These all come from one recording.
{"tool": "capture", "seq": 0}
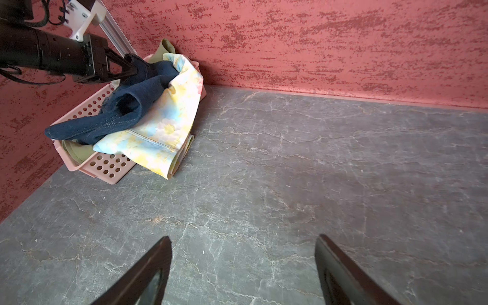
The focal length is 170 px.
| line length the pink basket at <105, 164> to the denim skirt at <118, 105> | 4.6 inches. |
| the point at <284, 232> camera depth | 9.6 inches. |
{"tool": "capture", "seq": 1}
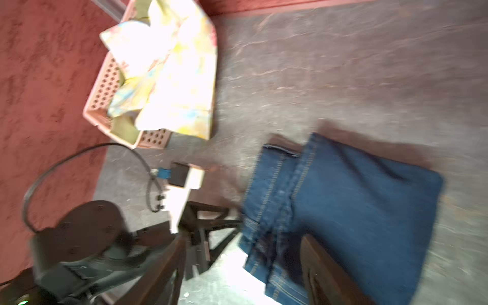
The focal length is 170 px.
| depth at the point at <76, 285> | 6.8 inches. |
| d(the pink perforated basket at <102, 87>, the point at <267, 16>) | 18.6 inches. |
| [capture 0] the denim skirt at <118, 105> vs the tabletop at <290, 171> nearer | The tabletop. |
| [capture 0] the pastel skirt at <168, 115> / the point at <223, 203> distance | 8.4 inches. |
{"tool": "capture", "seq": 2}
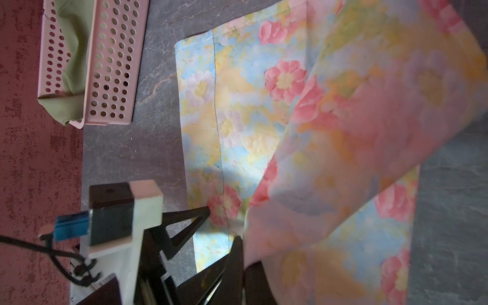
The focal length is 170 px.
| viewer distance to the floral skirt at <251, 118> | 8.7 inches. |
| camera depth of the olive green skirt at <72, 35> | 15.6 inches. |
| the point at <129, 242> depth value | 4.9 inches. |
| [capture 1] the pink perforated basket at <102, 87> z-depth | 18.9 inches. |
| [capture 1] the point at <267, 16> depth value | 15.2 inches. |
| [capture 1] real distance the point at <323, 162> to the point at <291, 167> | 2.1 inches. |
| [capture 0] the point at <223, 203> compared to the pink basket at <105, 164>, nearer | The point at <223, 203>. |
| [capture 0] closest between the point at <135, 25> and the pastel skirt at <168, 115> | The pastel skirt at <168, 115>. |
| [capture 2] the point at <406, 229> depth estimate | 5.8 inches. |
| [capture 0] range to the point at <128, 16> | 19.4 inches. |
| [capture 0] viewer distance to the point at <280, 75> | 16.4 inches. |
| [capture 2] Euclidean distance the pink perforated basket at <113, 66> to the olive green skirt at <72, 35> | 8.7 inches. |
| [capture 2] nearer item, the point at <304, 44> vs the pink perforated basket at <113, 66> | The point at <304, 44>. |
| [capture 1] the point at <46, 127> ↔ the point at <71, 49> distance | 8.3 inches. |
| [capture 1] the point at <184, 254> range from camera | 3.8 inches. |
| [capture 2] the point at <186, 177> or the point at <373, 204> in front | The point at <373, 204>. |
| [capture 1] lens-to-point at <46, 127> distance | 18.0 inches. |
